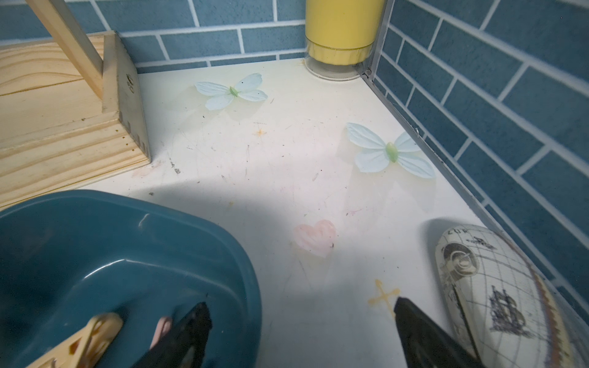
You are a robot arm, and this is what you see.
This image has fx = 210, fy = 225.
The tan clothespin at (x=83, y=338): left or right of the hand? Left
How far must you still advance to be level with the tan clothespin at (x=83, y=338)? 1.0 cm
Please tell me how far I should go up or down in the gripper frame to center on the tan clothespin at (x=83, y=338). 4.1 cm down
